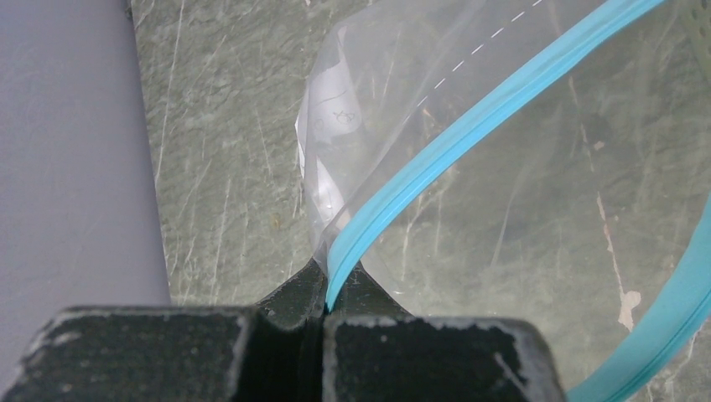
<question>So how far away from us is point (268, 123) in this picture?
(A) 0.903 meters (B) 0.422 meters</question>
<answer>B</answer>
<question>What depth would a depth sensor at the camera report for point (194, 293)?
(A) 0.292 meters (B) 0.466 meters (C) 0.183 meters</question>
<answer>B</answer>
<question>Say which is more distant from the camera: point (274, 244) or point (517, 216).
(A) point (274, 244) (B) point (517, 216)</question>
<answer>A</answer>
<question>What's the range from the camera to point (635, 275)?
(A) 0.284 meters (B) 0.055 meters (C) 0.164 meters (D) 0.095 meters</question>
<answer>A</answer>
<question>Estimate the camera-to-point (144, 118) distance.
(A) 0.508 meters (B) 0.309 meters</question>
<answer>A</answer>
